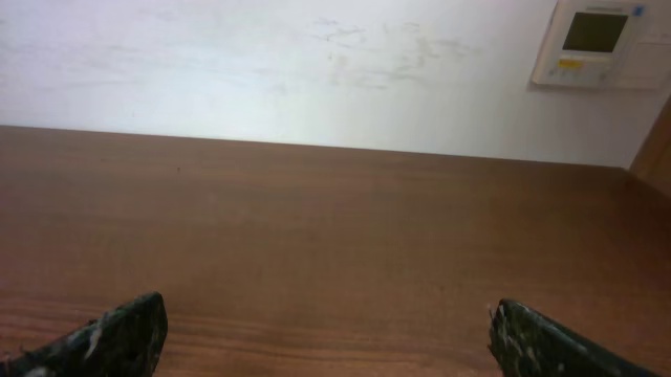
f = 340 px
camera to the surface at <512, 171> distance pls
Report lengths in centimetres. 59.1 centimetres
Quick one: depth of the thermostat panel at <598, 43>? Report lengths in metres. 0.520 metres
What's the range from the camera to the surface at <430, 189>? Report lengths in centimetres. 51.4 centimetres
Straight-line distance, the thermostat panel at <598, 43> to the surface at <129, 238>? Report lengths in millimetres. 706 millimetres
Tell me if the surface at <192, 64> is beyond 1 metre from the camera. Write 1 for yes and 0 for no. 0
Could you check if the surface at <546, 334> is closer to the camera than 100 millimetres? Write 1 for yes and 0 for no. 1
